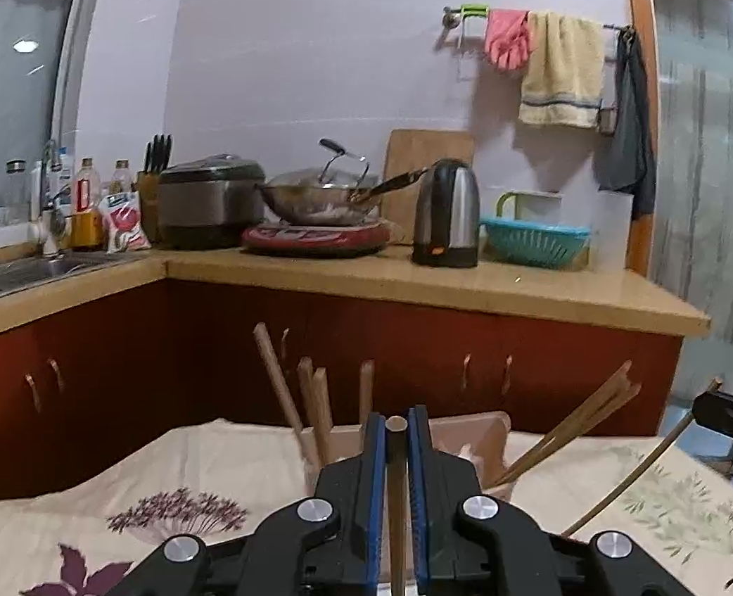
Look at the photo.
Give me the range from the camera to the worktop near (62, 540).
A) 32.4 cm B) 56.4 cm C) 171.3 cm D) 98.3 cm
A)
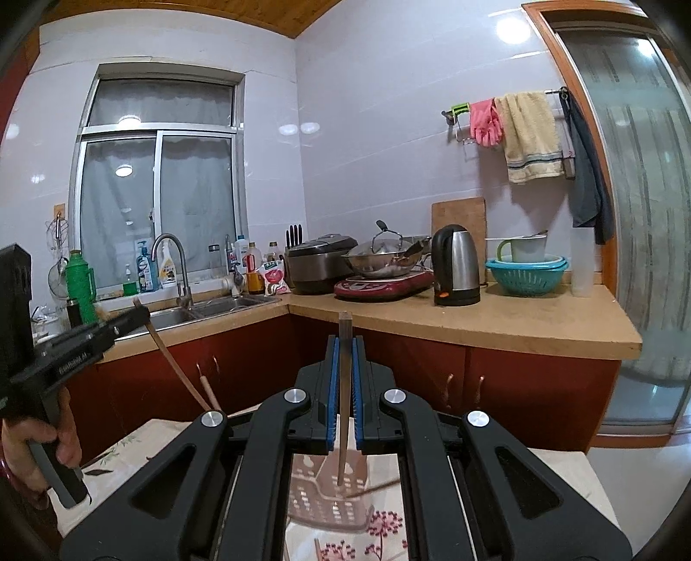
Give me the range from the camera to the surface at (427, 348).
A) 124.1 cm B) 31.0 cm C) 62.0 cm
C)
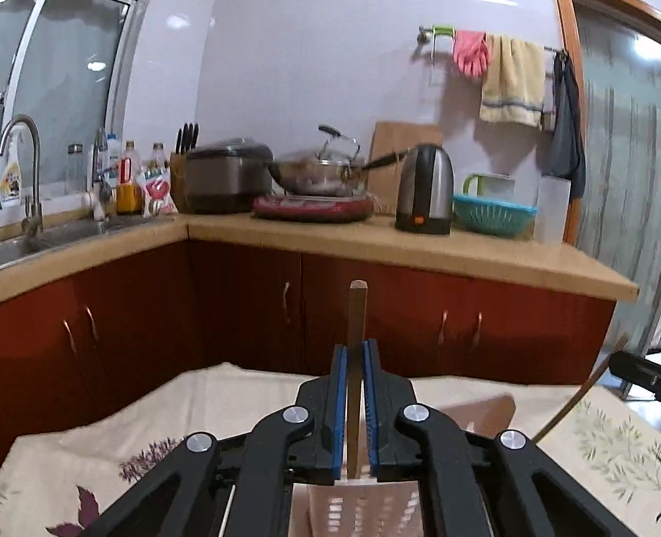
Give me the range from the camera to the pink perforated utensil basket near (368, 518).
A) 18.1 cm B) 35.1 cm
A)
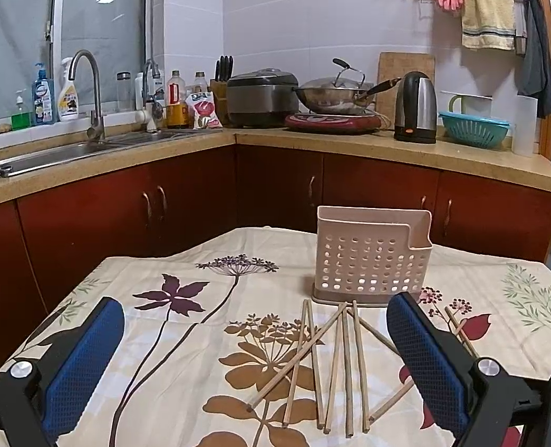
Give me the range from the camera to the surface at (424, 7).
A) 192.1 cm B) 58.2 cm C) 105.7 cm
C)
